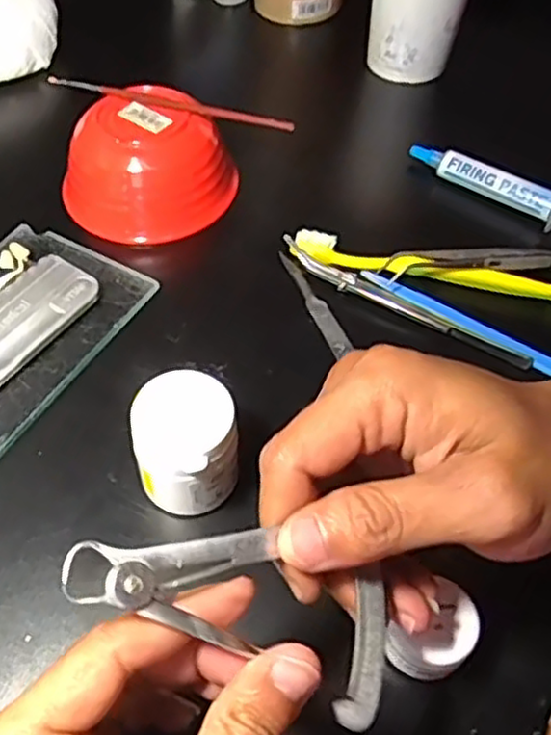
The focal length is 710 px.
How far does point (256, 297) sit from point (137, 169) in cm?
10.5

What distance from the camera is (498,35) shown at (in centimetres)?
68.0

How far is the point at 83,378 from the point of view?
35.7 cm

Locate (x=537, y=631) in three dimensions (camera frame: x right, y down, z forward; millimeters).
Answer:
(104, 108, 302)

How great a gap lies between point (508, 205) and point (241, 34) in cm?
30.8

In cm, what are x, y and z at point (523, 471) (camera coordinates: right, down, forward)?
(7.1, 3.1, 21.8)

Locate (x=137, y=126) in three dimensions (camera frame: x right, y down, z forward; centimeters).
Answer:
(-8.3, -14.0, 41.2)

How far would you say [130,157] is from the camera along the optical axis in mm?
406

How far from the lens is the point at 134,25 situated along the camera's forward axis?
2.624 feet

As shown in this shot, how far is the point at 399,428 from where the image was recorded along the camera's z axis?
22.9 centimetres

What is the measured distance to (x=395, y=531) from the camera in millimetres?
214

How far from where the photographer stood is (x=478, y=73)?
721mm

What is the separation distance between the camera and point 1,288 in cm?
38.5

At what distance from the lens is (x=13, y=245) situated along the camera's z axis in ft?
1.309

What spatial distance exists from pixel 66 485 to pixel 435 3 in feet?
1.282

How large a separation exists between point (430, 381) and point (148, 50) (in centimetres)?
73.0
